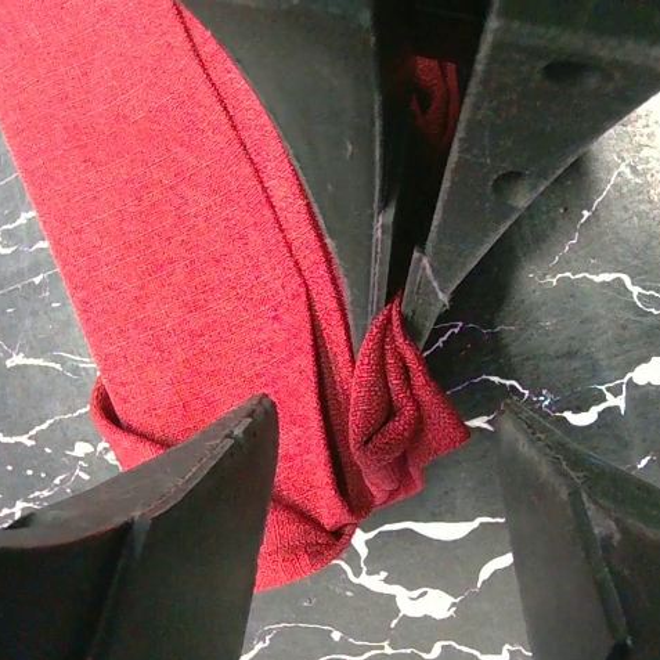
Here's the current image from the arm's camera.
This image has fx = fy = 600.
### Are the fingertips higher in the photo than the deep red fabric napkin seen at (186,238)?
no

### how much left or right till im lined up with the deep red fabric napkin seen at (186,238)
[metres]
0.069 m left

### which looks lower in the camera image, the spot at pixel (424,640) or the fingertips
the spot at pixel (424,640)

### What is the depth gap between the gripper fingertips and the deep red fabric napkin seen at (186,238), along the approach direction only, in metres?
approx. 0.076 m

